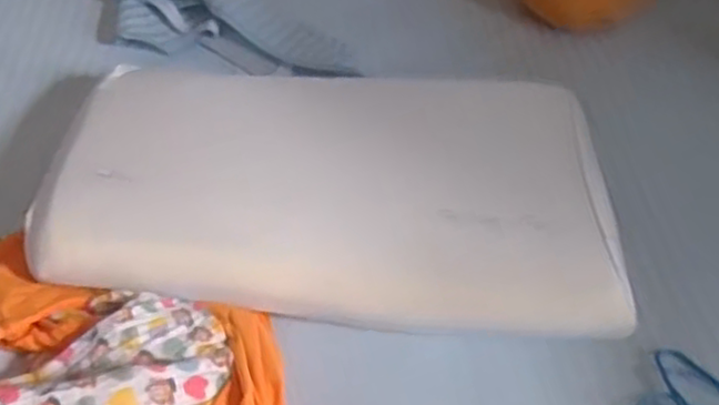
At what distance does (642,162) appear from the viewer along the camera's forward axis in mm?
1037

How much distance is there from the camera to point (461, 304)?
2.804 feet

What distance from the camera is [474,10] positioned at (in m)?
1.317

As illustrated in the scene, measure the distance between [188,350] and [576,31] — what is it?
82.7 cm

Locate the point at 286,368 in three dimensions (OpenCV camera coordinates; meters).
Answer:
(-0.079, 0.181, 0.804)

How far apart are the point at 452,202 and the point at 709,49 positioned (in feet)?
1.929

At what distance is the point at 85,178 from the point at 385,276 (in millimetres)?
358

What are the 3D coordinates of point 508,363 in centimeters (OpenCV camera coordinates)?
(16.2, 17.5, 80.8)

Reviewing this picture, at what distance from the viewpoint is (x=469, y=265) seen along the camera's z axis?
2.810ft

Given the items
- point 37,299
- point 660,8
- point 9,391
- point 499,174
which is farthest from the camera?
point 660,8

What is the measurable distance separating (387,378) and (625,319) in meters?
0.269

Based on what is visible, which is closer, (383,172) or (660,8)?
(383,172)

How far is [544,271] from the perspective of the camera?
2.745 feet

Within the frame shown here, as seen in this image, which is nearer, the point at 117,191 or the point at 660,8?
the point at 117,191

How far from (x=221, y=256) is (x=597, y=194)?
0.461m

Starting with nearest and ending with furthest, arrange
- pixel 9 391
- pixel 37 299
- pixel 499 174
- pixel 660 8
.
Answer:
1. pixel 9 391
2. pixel 37 299
3. pixel 499 174
4. pixel 660 8

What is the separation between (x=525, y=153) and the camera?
87.5 cm

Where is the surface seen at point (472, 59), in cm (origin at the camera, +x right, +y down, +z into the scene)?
(19.5, -24.8, 128.7)

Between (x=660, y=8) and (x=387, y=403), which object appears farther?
(x=660, y=8)

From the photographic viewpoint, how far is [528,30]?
4.120 ft

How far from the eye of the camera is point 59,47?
1160mm

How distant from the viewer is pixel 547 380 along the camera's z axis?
80.1 centimetres

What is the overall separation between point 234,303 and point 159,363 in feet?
0.445
